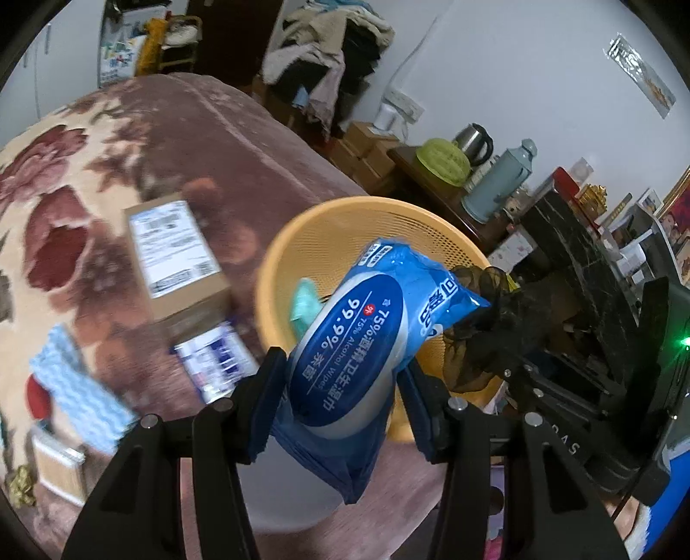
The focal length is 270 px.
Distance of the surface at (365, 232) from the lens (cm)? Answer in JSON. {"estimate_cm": 34.1}
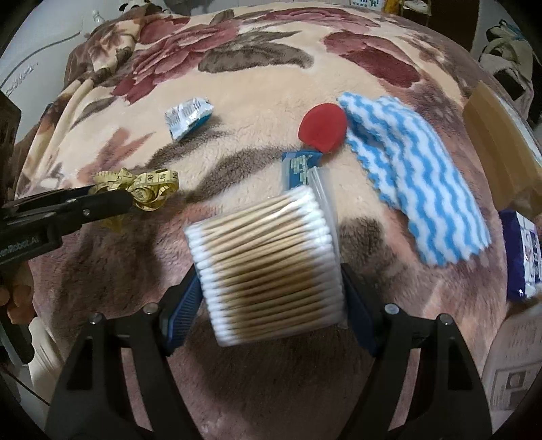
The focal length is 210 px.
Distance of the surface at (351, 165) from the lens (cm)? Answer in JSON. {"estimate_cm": 16.1}
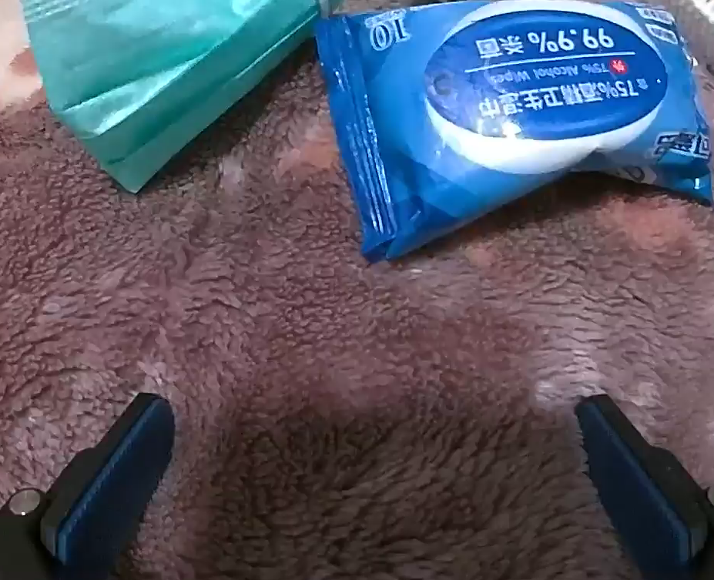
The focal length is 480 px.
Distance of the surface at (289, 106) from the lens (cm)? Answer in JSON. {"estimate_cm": 13.6}
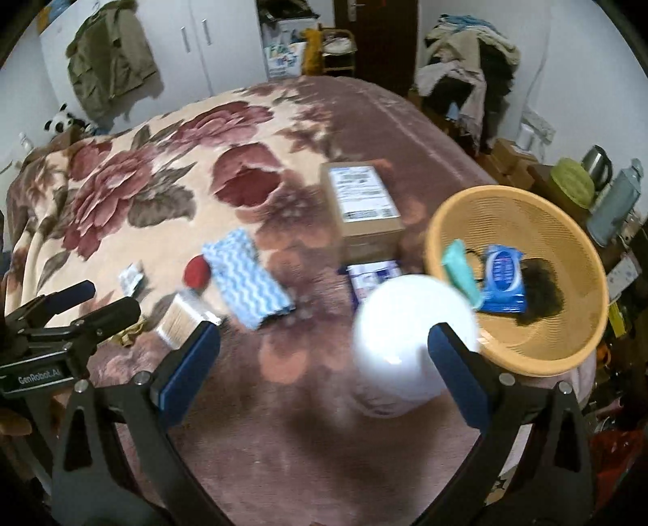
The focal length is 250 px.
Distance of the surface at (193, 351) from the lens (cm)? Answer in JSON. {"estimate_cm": 8.2}
